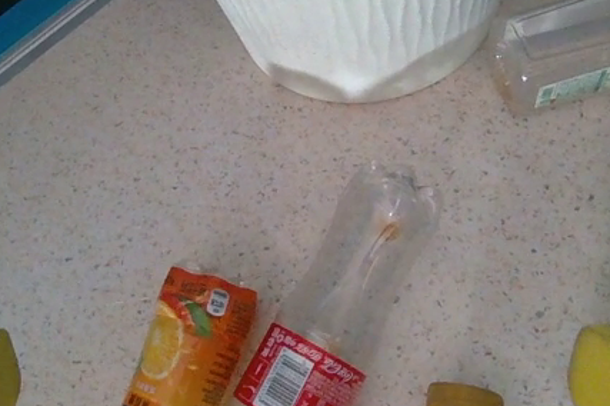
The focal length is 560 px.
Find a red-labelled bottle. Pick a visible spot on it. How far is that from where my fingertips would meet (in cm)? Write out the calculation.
Where the fingertips would meet: at (291, 355), depth ≈ 9.3 cm
Red-labelled bottle: at (325, 299), depth ≈ 35.4 cm
Forward = object depth − fingertip depth = 35.4 − 9.3 = 26.1 cm
Right of the fingertips ≈ 2.5 cm
Down from the fingertips ≈ 6.2 cm
Distance = √(forward² + right² + down²) = √(26.1² + 2.5² + 6.2²) = 26.9 cm
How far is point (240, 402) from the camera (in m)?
0.299
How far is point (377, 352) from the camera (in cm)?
34.6
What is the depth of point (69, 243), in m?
0.433
